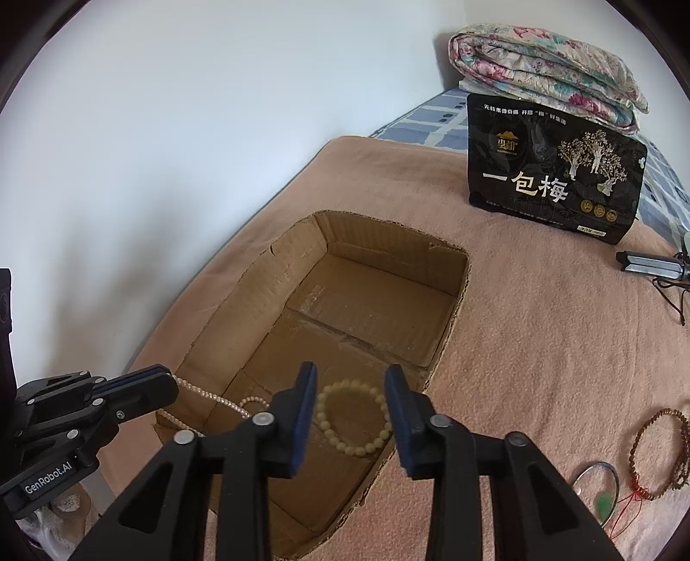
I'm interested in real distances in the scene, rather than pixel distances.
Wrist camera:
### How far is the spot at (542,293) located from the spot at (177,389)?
about 12 inches

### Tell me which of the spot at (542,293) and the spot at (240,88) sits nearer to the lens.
the spot at (542,293)

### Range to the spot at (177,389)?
about 5 inches

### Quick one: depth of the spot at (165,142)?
about 10 inches

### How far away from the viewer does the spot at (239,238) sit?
about 15 inches

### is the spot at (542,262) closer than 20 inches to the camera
yes

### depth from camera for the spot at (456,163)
about 14 inches

